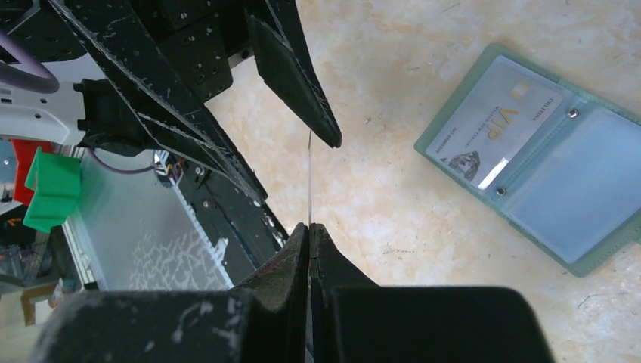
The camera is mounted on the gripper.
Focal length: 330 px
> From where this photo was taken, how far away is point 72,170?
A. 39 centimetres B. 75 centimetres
B.
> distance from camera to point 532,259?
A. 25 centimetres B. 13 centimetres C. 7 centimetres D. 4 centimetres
A.
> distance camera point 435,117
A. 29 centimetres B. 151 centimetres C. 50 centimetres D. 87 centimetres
A.
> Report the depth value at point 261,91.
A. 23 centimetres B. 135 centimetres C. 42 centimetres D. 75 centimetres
C.
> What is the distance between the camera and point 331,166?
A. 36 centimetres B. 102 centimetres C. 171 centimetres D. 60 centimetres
A.
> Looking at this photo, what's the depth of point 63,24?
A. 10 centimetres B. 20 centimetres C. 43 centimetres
B.
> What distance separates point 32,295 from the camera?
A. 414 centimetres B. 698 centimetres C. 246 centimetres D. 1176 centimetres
C.
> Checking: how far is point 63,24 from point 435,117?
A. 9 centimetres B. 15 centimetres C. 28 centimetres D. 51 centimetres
C.
